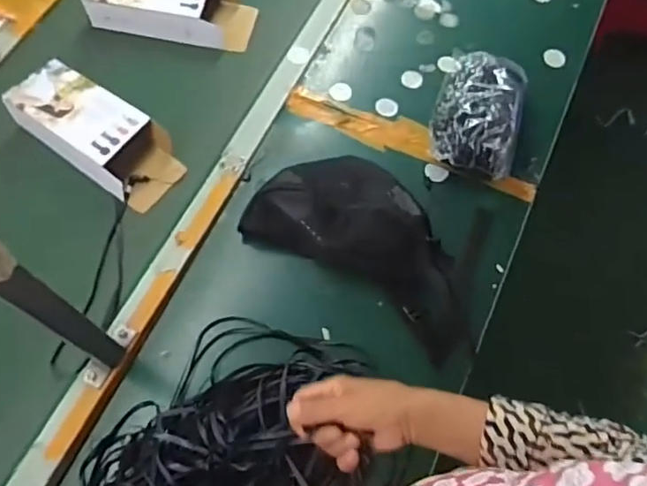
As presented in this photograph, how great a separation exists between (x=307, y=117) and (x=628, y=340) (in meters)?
1.15

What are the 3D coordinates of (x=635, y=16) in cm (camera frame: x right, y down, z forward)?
(94.5, -68.3, 168.9)

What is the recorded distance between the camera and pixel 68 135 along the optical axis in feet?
2.61

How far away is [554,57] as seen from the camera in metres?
0.90

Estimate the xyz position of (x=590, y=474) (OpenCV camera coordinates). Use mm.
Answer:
(136, 118, 273)

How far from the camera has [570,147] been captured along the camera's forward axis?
1700 millimetres

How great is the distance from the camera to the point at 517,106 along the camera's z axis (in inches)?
30.97

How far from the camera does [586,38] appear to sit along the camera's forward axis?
0.92 meters

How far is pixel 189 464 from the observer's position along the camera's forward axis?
24.71 inches

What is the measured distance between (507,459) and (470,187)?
462 millimetres

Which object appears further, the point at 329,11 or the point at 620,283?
the point at 620,283

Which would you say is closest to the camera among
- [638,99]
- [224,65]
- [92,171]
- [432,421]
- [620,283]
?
[432,421]

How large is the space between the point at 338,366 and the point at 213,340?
170 millimetres

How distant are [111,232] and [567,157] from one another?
4.645ft

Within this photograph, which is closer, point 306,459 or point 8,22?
point 306,459

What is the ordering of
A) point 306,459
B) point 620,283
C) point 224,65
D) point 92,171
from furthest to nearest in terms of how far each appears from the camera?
point 620,283 > point 224,65 > point 92,171 > point 306,459

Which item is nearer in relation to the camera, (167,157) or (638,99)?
(167,157)

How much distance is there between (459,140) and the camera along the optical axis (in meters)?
0.77

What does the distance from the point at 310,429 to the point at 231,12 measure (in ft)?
2.41

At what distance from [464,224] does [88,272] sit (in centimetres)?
51.2

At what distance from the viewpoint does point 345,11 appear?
0.95 m

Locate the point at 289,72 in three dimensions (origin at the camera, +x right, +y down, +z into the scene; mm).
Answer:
(-51, -265, 896)

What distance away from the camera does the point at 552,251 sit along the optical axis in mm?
1694
